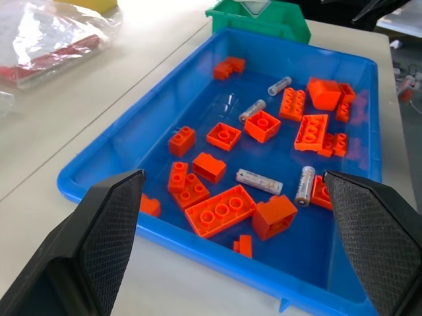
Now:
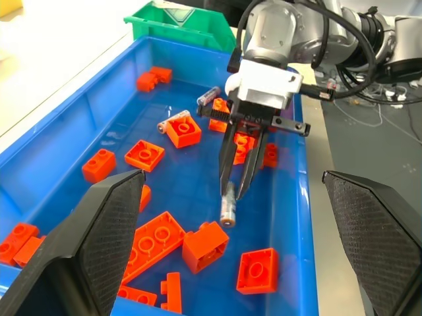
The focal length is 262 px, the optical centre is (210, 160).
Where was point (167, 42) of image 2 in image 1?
[244, 33]
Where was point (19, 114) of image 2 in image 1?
[115, 95]
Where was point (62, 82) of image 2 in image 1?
[148, 70]
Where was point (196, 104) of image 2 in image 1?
[267, 93]
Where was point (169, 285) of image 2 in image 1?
[241, 244]
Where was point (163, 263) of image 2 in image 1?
[235, 227]
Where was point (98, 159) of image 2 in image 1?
[182, 135]
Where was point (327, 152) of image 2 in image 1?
[403, 146]
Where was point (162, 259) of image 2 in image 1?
[235, 223]
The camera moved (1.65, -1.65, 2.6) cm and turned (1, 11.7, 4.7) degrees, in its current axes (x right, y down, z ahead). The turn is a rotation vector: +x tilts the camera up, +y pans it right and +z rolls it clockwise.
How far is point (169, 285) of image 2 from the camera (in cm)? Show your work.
In image 1: (241, 244)
Lens distortion: small
Corrected for the turn = (241, 244) rotated by (-1, -11.7, -4.7) degrees = (194, 248)
Shift in y = 248 - 285 = -37 px
Pixels from centre = 248 - 160 = 88 px
Depth = (focal length * move down - pixels from centre * move ahead) / shift = (262 * (-1.65) - 88 * 2.6) / (-37) = (-432.3 - 228.8) / (-37) = -661.1 / (-37) = 17.9 cm
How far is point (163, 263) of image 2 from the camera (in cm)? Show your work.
In image 1: (235, 227)
Lens distortion: small
Corrected for the turn = (235, 227) rotated by (-1, -11.7, -4.7) degrees = (187, 232)
Shift in y = 232 - 263 = -31 px
Pixels from centre = 232 - 160 = 72 px
Depth = (focal length * move down - pixels from centre * move ahead) / shift = (262 * (-1.65) - 72 * 2.6) / (-31) = (-432.3 - 187.2) / (-31) = -619.5 / (-31) = 20.0 cm
